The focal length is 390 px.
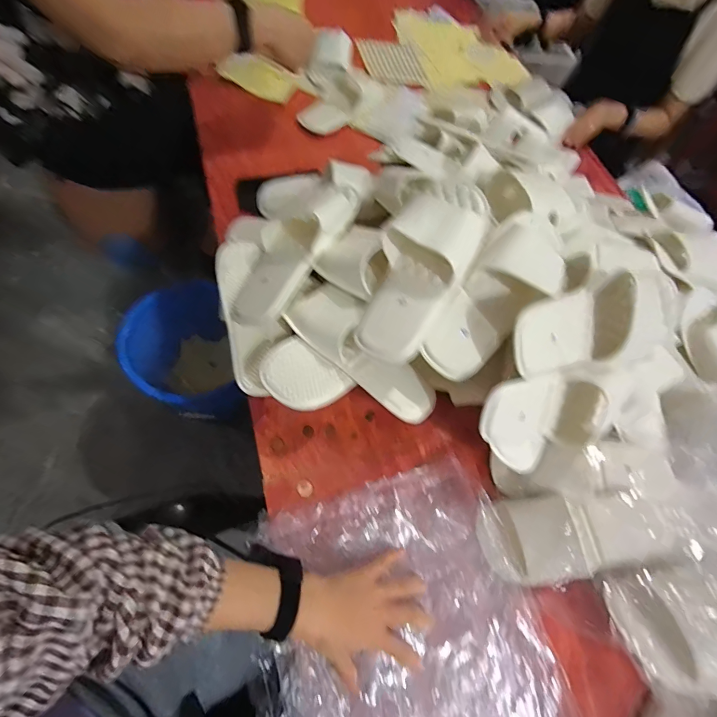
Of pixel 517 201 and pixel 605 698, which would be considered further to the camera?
pixel 517 201

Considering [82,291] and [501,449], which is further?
[82,291]

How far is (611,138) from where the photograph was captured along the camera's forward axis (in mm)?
1165

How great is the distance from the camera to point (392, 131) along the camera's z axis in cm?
89.2

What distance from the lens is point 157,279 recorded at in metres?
1.165

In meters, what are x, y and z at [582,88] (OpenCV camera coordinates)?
(0.617, -0.742, 1.065)

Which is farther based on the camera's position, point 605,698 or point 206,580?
point 605,698

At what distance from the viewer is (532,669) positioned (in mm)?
440

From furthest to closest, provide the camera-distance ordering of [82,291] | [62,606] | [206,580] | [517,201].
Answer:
[82,291] → [517,201] → [206,580] → [62,606]

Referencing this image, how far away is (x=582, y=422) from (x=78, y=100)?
107.3 cm

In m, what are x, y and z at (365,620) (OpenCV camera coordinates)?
(0.007, 0.279, 0.412)

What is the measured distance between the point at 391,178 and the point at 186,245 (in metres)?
0.795

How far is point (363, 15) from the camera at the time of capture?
1.090 metres

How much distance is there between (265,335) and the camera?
52.6 cm

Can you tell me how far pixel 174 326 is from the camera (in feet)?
3.125

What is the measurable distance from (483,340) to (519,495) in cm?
21.2

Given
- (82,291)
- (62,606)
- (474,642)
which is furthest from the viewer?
(82,291)

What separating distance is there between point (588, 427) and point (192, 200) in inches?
43.05

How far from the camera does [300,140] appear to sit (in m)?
0.810

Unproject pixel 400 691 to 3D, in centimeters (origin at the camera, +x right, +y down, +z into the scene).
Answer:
(4.6, 36.3, 42.2)

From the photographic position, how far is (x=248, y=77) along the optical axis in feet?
2.627

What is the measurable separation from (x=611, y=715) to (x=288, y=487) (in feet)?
1.489

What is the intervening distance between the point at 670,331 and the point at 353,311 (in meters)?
0.428
